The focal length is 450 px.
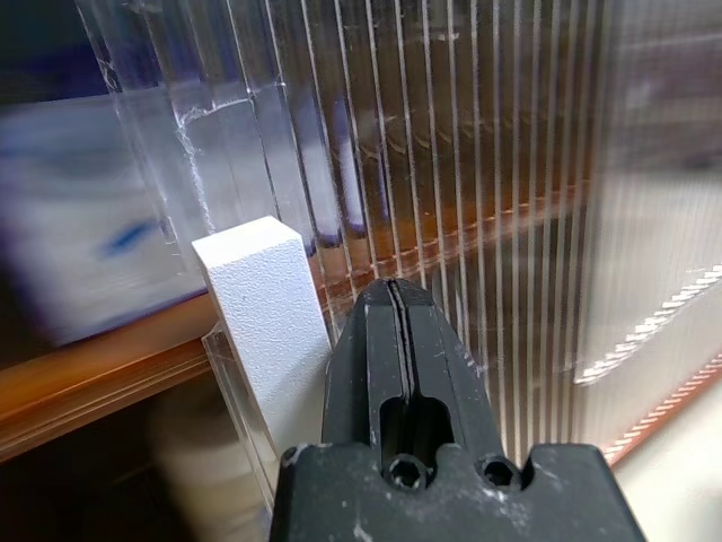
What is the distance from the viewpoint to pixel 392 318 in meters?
0.090

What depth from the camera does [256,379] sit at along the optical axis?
90 millimetres

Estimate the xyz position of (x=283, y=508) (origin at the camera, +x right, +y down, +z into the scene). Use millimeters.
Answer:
(-10, 30, 56)

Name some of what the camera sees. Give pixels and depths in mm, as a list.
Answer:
- white handle [262, 299]: 87 mm

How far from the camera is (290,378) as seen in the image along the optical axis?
0.295ft

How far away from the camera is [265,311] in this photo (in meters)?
0.088

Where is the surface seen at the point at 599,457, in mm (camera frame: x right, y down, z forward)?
(33, 26, 60)

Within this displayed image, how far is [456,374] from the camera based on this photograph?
7.6cm

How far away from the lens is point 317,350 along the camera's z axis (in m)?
0.093

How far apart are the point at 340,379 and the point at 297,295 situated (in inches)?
0.82

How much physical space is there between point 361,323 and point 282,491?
0.034m

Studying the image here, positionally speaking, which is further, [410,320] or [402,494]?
[410,320]

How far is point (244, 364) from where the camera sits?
9.0 cm

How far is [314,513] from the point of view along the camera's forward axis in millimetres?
55

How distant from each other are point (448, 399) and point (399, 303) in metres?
0.027

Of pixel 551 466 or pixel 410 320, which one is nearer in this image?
pixel 551 466
